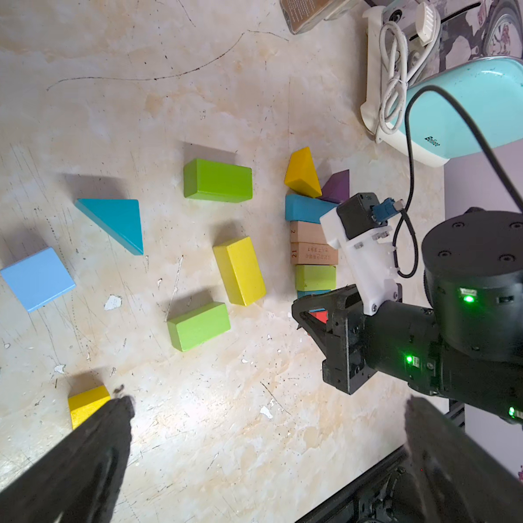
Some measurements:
1. A gripper sweeps horizontally across the image from the right edge to the left edge. Which does it pass first, the light-blue block at x=37, y=278 or the light blue block at x=304, y=209?
the light blue block
2. To crop this photo so the light-blue block at x=37, y=278 stays in but the light blue block at x=304, y=209 is cut off, which side should I trim from, right or left?
right
3. Does the light-blue block at x=37, y=278 miss out on being the more distant of it and the yellow cube at x=235, y=255 from the lens?
yes
4. Is the sign of range_to(the yellow cube at x=235, y=255) minus range_to(the light-blue block at x=37, y=278) negative or positive?
positive
